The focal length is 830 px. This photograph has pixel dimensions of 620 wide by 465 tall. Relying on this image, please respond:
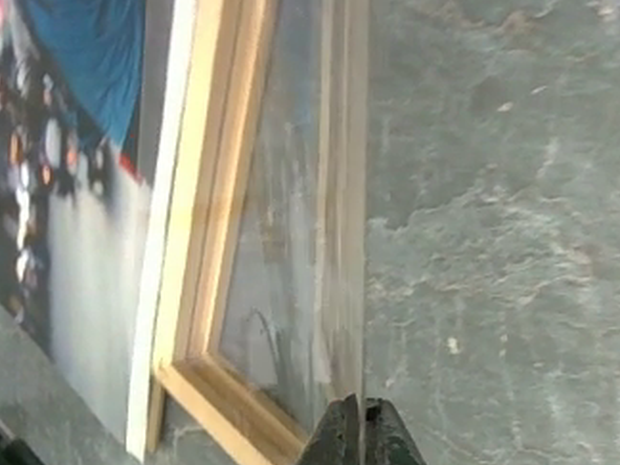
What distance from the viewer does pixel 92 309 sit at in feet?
1.446

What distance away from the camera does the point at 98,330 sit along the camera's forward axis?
1.437ft

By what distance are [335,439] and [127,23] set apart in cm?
30.0

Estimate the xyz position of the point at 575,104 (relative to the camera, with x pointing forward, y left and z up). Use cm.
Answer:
(21.6, -7.0, 3.3)

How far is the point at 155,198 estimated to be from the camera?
375 mm

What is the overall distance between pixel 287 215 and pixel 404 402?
3.37 inches

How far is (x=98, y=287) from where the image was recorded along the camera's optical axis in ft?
1.420

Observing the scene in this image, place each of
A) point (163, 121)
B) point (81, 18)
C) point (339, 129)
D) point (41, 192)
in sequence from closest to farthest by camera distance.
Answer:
point (339, 129) < point (163, 121) < point (81, 18) < point (41, 192)

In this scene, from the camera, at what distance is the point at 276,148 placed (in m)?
0.314

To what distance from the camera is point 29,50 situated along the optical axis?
459 mm

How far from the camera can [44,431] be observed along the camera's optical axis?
526 mm

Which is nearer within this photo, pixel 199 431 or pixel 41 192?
pixel 199 431

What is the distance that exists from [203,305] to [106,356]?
11.0cm

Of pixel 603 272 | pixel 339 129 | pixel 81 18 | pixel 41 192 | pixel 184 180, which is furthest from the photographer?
pixel 41 192

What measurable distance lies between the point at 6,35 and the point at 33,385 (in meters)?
0.210

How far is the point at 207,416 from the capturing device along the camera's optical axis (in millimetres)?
339

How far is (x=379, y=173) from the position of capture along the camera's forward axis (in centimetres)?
27.3

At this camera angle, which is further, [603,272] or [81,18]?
[81,18]

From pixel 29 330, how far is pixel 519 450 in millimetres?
355

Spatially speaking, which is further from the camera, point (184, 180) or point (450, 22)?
point (184, 180)

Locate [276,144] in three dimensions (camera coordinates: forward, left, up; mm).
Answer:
(314, 12, 32)

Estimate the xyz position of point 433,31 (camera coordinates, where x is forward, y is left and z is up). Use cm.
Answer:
(25.0, -3.7, 5.9)
